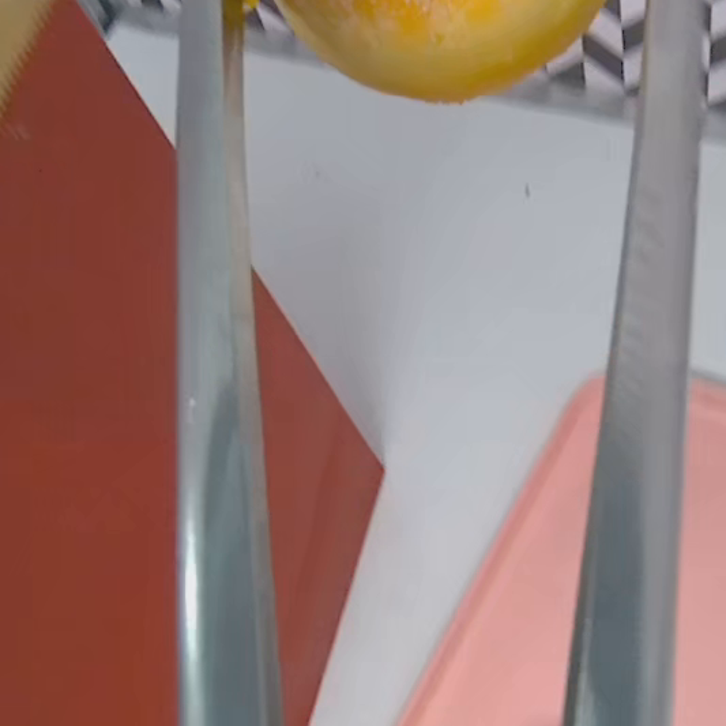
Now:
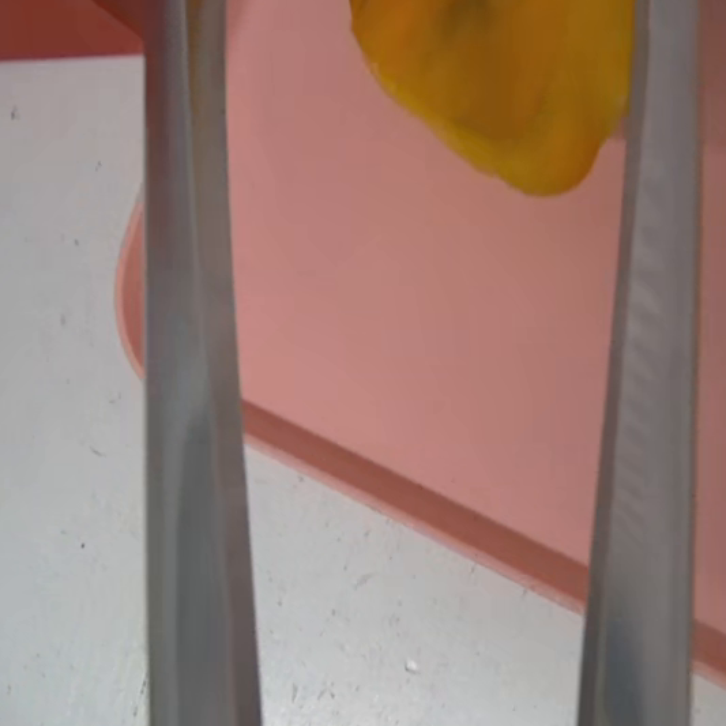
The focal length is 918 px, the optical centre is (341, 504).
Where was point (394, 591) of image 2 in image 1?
out of view
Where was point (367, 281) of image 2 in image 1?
out of view
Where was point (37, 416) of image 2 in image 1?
out of view
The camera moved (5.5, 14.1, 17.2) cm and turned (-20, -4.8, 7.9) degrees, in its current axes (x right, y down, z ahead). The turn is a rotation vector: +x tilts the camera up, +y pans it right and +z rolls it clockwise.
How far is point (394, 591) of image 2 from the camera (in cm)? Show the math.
Match in image 1: out of view, so can't triangulate
Depth by eye ≈ 23.5 cm
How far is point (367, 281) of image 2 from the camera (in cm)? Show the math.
Match in image 1: out of view, so can't triangulate
Depth by eye ≈ 23.7 cm
